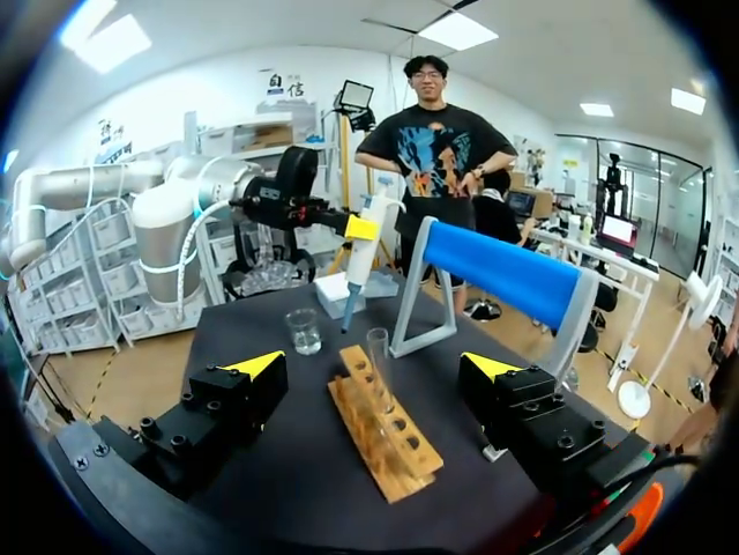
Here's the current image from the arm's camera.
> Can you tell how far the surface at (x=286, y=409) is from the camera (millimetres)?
351 mm.
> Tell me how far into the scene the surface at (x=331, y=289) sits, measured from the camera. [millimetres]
632 mm.
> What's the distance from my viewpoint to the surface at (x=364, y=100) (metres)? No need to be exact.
1.54 m.
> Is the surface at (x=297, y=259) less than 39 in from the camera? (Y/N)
N.
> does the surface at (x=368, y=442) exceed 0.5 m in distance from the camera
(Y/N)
N.
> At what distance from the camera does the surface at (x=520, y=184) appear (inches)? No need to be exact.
130 in.
